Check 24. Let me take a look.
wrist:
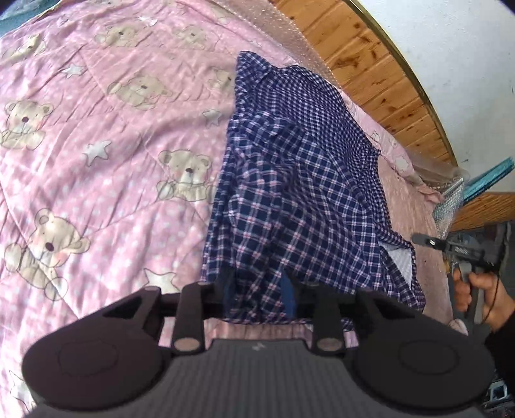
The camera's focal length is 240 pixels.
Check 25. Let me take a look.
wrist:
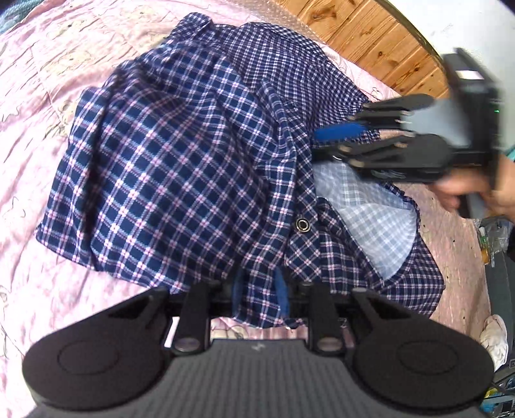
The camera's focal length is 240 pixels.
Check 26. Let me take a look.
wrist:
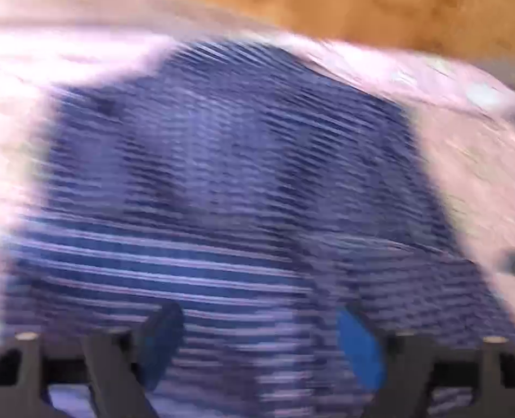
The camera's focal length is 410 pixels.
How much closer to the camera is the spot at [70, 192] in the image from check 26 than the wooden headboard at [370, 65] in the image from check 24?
15.7 cm.

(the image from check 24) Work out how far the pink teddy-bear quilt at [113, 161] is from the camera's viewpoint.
15.5 cm.

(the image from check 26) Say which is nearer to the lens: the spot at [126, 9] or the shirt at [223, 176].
The shirt at [223, 176].

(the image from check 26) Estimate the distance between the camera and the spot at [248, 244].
26.1 cm.

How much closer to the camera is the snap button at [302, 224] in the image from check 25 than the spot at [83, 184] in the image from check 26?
8.5 cm.

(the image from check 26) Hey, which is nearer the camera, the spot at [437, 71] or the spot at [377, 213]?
The spot at [377, 213].

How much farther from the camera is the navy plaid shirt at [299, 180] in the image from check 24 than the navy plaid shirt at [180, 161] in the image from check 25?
9.1 cm.

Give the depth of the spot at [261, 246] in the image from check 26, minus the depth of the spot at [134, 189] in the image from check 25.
15.4 cm.

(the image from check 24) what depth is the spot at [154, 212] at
16.5 cm.

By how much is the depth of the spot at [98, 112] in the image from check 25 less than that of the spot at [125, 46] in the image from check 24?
9.6 cm.

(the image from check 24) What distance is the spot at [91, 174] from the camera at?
14.0 cm.

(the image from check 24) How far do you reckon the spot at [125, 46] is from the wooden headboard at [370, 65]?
50.2 cm.

